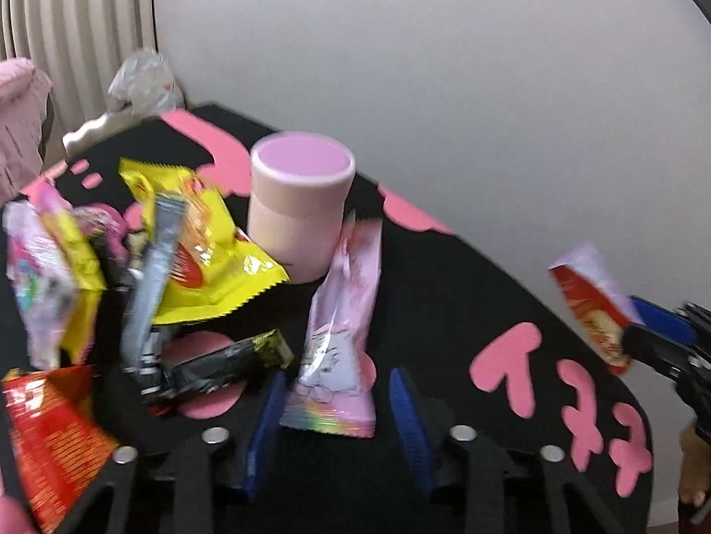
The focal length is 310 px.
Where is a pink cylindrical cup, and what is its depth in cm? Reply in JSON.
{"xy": [299, 206], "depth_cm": 13.1}
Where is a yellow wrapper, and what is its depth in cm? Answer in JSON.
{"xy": [203, 252], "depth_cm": 15.5}
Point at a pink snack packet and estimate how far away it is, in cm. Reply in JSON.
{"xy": [339, 343], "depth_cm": 12.8}
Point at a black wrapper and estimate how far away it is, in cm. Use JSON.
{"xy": [218, 368], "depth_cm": 11.7}
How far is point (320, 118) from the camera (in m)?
0.727
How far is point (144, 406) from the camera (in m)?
0.116
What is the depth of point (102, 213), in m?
0.156
